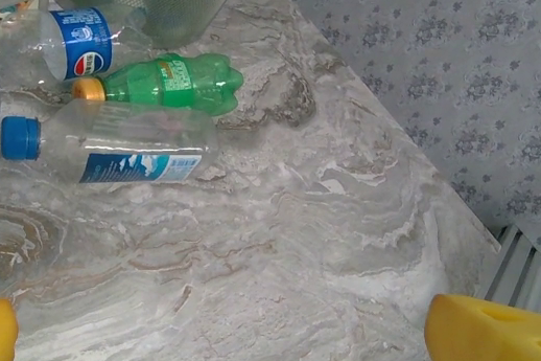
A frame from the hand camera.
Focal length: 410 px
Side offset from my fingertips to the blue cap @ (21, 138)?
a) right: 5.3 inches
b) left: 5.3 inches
b)
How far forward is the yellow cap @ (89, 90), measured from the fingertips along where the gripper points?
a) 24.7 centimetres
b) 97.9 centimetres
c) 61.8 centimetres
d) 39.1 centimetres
a)
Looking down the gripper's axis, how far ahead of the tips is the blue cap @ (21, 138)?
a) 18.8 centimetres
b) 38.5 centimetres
a)
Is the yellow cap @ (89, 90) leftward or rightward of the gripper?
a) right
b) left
b)
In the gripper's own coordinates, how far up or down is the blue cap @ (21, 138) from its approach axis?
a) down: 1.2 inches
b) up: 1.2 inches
a)
